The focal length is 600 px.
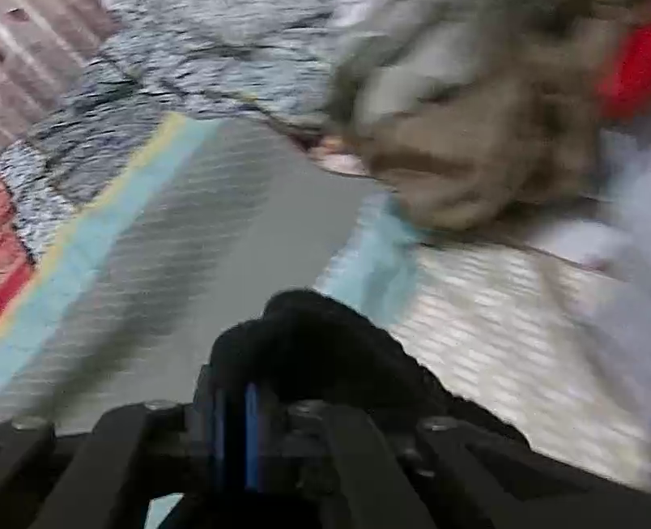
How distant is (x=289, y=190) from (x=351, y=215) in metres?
0.11

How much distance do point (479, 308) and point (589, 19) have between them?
0.20 m

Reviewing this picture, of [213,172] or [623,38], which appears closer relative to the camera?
[623,38]

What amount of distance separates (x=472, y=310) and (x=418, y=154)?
10.8 cm

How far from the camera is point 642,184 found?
0.31 meters

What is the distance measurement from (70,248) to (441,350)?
45.3 cm

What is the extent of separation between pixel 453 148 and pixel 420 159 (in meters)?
0.03

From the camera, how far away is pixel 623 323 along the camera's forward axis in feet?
0.98

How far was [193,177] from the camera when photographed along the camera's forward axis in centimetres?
64.0

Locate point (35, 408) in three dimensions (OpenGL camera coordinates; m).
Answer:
(-0.300, -0.156, -0.573)

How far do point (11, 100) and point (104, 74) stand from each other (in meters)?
0.33

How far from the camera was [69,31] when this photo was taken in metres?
1.24

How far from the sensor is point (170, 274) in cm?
61.4

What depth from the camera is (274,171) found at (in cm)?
64.8

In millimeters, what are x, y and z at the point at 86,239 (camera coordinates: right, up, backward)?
(-269, 27, -647)

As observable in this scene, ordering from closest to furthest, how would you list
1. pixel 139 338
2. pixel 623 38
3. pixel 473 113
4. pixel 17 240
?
pixel 623 38
pixel 473 113
pixel 139 338
pixel 17 240

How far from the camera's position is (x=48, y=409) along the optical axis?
57.5 cm

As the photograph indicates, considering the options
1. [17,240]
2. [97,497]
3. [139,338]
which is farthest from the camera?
[17,240]

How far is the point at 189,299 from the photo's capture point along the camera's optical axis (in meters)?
0.60

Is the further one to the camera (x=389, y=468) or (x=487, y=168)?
(x=487, y=168)

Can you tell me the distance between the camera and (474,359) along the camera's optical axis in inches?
14.73

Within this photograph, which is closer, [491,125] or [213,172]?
[491,125]

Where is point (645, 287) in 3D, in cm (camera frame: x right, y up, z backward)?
(16.9, -1.4, -28.6)
